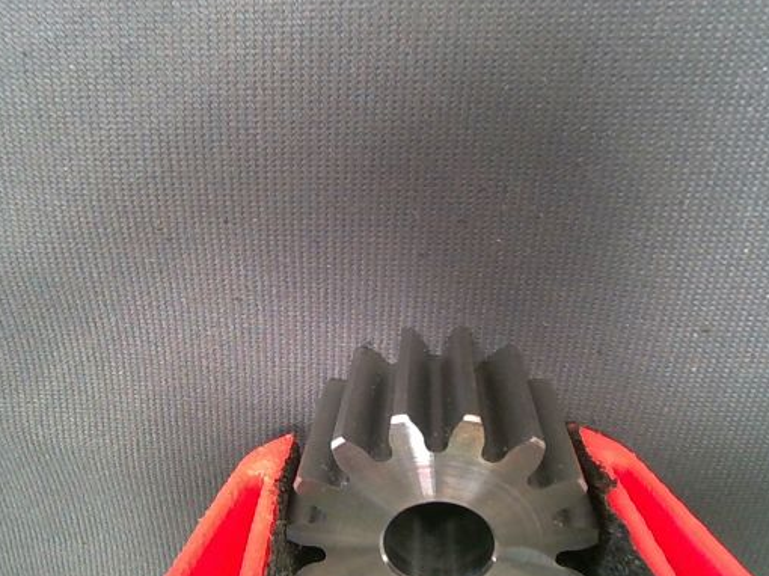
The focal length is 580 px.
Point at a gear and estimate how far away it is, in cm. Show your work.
Position in the image: (441, 486)
Endpoints: (298, 493), (585, 485)
Apparent size = √((585 − 298)² + (493 − 485)²) = 287 px
Real size ≈ 3.7 cm
Depth = focal length × real size / apparent size = 580 × 3.7 / 287 = 7.5 cm
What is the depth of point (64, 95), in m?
0.08
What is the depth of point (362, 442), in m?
0.07
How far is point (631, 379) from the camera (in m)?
0.09
